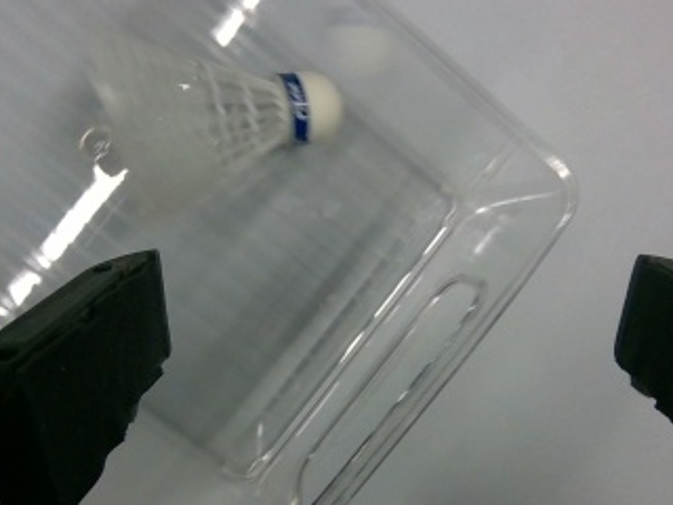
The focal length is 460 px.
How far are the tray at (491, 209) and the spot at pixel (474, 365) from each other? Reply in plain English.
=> They're about 6.8 cm apart.
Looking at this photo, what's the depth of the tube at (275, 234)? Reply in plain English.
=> I don't see a tube.
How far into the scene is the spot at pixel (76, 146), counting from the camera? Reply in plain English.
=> Roughly 17.5 cm from the viewpoint.
